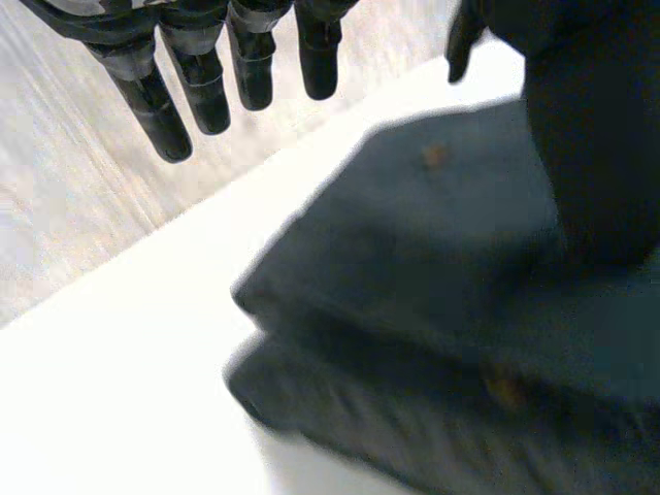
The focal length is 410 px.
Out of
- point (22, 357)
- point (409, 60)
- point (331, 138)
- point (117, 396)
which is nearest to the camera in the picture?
point (117, 396)

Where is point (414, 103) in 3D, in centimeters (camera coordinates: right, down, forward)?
(11.8, -21.0, 57.4)

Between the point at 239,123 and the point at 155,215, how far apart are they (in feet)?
0.63

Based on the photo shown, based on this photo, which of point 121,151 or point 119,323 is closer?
point 119,323

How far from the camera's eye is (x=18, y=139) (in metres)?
0.48

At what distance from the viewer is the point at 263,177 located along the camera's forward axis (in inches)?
22.65

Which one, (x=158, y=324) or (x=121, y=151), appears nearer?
(x=158, y=324)

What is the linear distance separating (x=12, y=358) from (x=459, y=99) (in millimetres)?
557

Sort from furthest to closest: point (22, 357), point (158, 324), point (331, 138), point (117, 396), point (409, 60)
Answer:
point (409, 60) → point (331, 138) → point (22, 357) → point (158, 324) → point (117, 396)

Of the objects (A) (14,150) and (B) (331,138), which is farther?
(B) (331,138)

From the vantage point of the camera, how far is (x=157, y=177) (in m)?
0.57

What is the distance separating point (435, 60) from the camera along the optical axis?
0.82 meters

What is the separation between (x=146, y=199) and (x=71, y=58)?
0.628 feet

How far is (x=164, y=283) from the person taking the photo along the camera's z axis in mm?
387

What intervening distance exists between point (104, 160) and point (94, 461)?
429 mm

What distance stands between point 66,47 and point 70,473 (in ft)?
1.62

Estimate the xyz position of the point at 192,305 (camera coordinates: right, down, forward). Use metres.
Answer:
(-0.110, 0.043, 0.320)

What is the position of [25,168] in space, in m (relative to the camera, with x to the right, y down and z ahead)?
(-0.371, -0.100, 0.486)

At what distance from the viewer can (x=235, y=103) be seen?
2.030 ft

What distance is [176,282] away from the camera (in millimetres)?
375

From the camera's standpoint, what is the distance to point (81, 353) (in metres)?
0.34

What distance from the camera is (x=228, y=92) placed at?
24.00 inches

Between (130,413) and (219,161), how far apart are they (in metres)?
0.45
